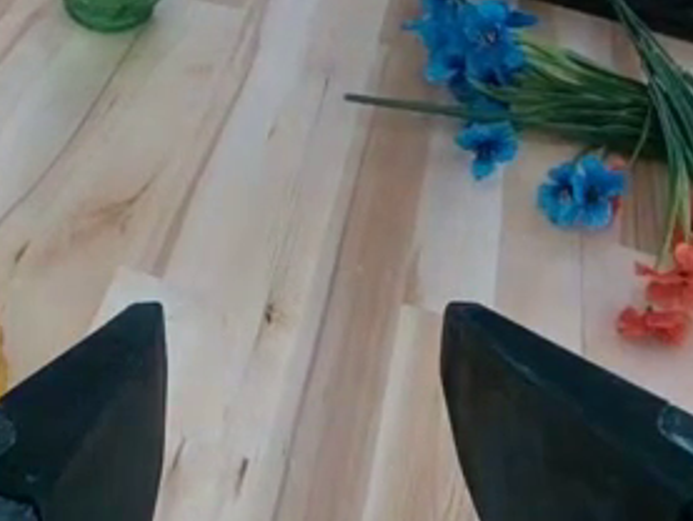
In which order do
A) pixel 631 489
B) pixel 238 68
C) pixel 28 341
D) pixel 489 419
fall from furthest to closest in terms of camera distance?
1. pixel 238 68
2. pixel 28 341
3. pixel 489 419
4. pixel 631 489

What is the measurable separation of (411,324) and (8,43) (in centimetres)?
27.5

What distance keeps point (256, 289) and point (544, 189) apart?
0.17 m

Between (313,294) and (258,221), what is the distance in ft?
0.16

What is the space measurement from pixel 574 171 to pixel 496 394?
349mm

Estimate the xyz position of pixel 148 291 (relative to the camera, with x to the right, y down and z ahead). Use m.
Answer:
(-0.091, 0.014, 0.365)

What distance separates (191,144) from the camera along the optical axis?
0.43 m

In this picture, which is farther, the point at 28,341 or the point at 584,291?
the point at 584,291

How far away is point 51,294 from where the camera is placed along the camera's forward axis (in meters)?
0.35

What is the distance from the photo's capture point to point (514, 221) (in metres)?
0.45

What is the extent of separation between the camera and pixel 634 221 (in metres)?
0.47

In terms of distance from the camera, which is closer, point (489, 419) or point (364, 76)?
point (489, 419)

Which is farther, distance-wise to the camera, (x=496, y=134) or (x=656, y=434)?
(x=496, y=134)

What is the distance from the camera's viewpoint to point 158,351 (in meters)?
0.09

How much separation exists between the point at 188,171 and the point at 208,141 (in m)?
0.03

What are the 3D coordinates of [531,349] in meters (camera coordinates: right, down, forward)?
(0.020, 0.010, 0.093)

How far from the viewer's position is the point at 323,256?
40.2 centimetres

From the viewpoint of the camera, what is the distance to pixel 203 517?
312 mm

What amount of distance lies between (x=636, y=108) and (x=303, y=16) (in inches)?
8.19

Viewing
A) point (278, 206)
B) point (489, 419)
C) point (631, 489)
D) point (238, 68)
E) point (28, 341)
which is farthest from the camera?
point (238, 68)

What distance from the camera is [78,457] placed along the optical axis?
0.07 metres

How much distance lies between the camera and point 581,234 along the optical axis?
17.92 inches

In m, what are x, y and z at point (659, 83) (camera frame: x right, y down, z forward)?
(0.182, -0.105, 0.501)
